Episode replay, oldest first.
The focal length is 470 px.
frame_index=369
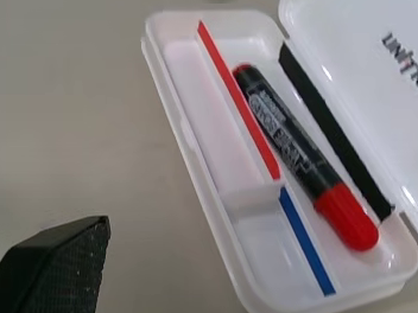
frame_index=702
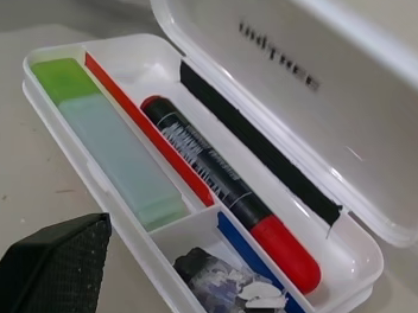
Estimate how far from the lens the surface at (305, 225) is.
22.5 cm from the camera.

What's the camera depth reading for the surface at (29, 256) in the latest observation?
That's 7.4 cm.

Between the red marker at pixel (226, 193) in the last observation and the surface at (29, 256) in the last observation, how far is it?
Around 15.0 cm, point to point.

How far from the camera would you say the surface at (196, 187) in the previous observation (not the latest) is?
Approximately 24.7 cm.

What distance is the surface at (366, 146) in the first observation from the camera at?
The depth is 27.1 cm.

